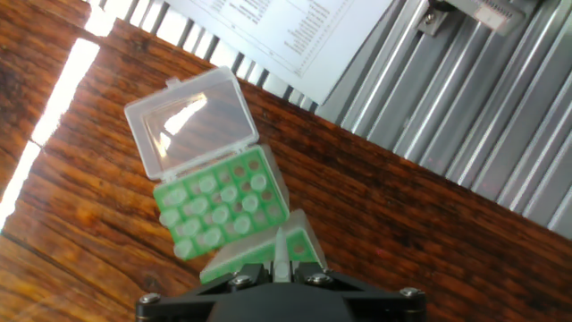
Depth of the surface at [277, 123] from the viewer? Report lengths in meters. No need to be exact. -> 0.55 m
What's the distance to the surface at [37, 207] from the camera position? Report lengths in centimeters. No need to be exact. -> 57 cm
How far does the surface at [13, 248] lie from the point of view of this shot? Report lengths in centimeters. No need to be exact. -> 58 cm
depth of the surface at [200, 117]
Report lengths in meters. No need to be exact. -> 0.50 m
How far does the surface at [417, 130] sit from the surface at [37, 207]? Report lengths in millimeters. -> 539 mm
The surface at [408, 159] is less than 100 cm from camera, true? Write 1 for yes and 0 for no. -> 1
